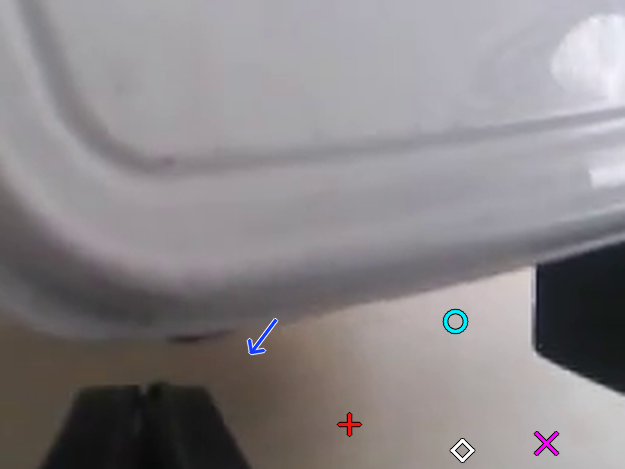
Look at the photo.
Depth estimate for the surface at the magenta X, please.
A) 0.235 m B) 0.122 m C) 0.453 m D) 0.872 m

A)

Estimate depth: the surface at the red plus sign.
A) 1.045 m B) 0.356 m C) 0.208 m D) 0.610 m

C)

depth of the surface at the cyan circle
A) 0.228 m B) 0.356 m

A)

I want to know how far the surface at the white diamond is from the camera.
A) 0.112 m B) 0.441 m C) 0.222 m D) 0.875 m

C)

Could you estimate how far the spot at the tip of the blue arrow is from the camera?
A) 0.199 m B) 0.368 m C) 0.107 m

A)

